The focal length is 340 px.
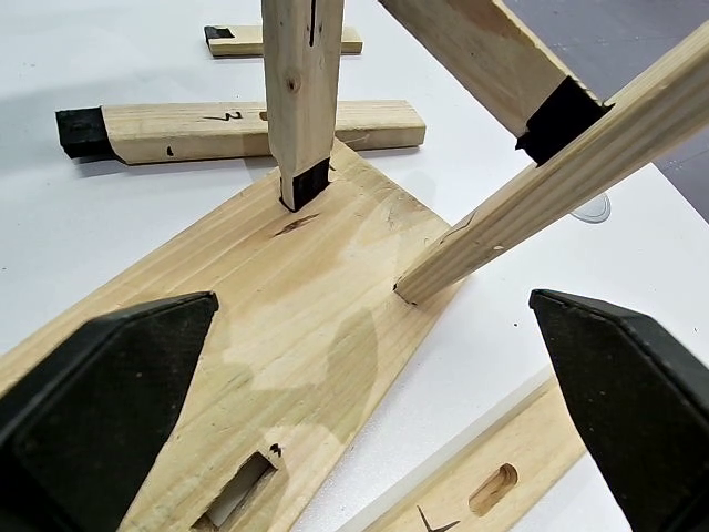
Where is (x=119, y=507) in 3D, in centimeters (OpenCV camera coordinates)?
(-4.6, 4.2, 6.2)

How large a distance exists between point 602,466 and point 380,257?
0.498 ft

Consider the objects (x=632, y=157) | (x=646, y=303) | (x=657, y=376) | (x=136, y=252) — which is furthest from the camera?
(x=646, y=303)

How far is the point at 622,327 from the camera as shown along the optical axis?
0.065m

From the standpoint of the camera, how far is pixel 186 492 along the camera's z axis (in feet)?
0.451

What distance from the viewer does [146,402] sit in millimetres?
71

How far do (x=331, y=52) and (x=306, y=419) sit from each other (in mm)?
174

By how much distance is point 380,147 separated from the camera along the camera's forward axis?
27.2 cm

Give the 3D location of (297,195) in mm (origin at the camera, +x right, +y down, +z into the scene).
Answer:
(-41, -52, 202)

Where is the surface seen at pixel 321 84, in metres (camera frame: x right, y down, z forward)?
(-0.022, -0.098, 0.168)

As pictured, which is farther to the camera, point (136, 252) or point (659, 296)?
point (659, 296)

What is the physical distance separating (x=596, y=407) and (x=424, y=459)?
133 millimetres

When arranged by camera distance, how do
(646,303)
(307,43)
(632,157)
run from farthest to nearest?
(646,303)
(307,43)
(632,157)

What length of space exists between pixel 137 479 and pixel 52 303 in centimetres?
16.5

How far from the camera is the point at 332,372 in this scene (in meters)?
0.170

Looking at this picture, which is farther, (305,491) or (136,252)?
(136,252)

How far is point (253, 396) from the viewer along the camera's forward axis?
15.8 centimetres

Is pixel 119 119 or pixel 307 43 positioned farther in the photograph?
pixel 119 119

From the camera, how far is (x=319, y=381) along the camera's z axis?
167 millimetres

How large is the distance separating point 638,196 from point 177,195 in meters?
0.400

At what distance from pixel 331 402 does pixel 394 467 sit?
2.08 inches

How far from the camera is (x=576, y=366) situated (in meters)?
0.078

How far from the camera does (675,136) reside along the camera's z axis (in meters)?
0.096
